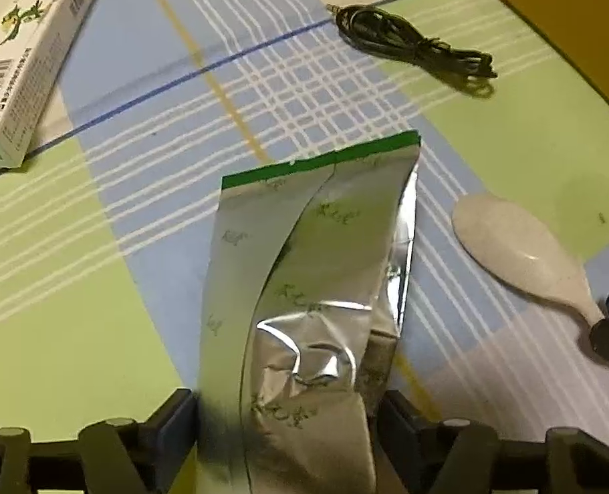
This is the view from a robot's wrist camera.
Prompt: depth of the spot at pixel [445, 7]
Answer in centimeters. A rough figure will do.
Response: It's 26 cm away.

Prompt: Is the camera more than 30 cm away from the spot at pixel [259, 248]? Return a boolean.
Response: False

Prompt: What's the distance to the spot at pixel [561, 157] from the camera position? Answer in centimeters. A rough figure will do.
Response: Depth: 21 cm.

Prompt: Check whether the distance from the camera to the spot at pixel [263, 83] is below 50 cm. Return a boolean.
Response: True

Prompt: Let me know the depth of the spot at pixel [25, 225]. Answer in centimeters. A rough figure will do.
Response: Around 19 cm.

